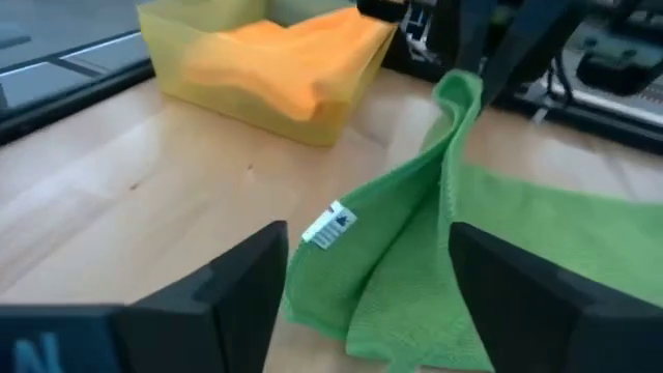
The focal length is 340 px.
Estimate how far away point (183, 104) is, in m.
0.30
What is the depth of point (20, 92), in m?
0.25
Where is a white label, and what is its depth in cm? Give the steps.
Position in the image: (330, 225)
Endpoints: (314, 243), (347, 208)
Size in pixels = sqrt((347 - 314)^2 + (243 - 208)^2) = 48 px
Real size: about 2.0 cm
Depth = focal length * real size / size in pixels = 340 * 2.0 / 48 = 14.2 cm
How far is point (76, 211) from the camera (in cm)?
19.0
